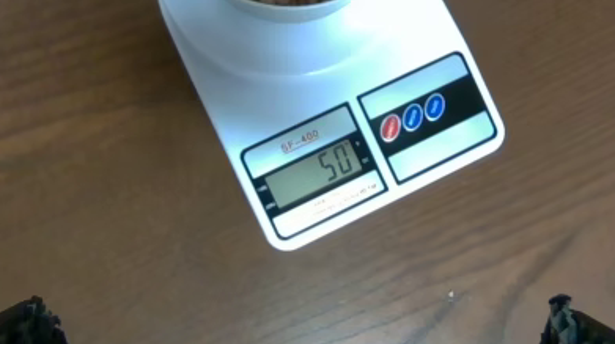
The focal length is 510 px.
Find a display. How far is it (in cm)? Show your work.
Position in the image: (329, 165)
Endpoints: (272, 192), (354, 154)
Span in pixels = sqrt((354 - 272)^2 + (192 - 154)^2) = 90 px
Real span: about 5.0 cm
Distance = focal length * real span / span in pixels = 510 * 5.0 / 90 = 28.3 cm
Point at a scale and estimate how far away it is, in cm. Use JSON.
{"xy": [348, 101], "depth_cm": 28.9}
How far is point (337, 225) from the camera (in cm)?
28.5
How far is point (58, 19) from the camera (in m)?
0.310
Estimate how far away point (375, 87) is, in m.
0.291
